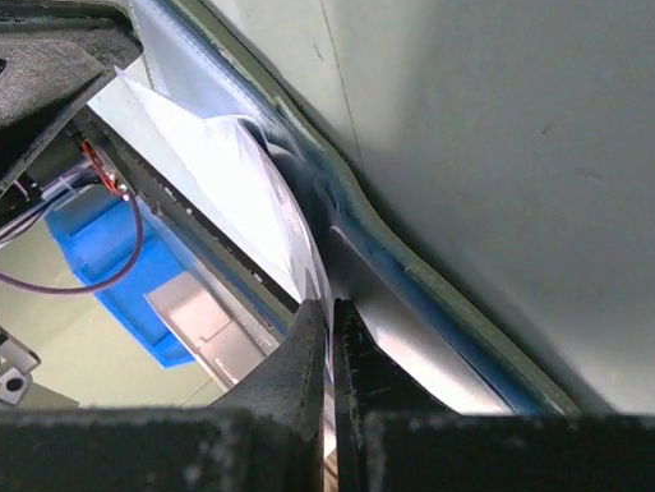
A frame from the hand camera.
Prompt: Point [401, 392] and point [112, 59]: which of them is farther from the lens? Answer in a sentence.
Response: In this photo, of point [401, 392] and point [112, 59], the more distant one is point [112, 59].

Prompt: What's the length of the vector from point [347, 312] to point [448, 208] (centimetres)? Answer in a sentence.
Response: Measured point to point, point [347, 312] and point [448, 208] are 4.5 cm apart.

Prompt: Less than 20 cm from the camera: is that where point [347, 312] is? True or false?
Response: true

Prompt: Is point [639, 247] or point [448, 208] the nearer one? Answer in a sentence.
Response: Comparing point [639, 247] and point [448, 208], the smaller distance from the camera belongs to point [639, 247].

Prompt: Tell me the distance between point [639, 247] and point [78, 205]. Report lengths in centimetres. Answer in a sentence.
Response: From point [639, 247] to point [78, 205] it is 90.4 cm.

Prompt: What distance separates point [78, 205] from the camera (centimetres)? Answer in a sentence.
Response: From where the picture was taken, point [78, 205] is about 85.9 cm away.

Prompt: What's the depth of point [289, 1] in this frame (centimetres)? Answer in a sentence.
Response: The distance from the camera to point [289, 1] comes out to 8.8 cm.

